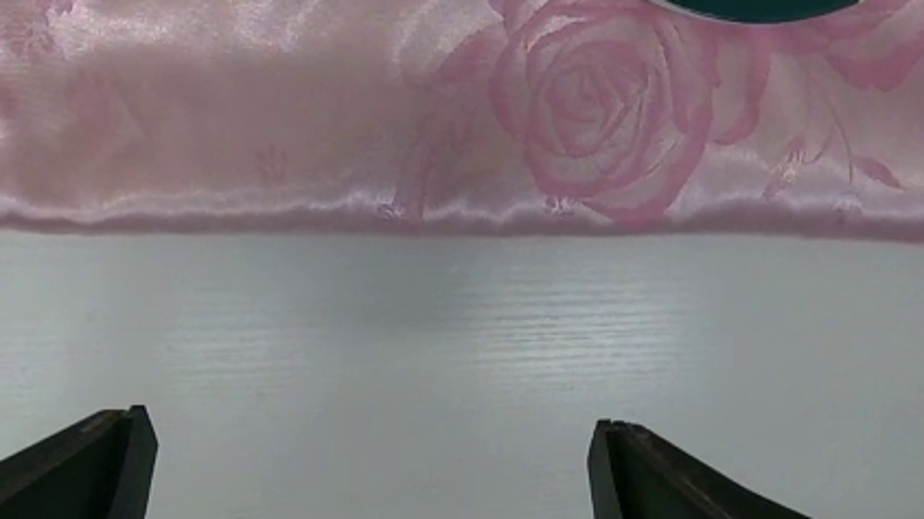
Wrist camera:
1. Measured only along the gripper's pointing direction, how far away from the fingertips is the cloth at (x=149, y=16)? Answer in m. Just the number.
0.162
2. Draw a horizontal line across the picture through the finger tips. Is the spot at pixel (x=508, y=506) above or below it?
below
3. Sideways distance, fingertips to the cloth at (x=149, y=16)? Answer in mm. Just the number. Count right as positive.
-73
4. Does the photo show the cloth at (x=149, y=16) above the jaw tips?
yes
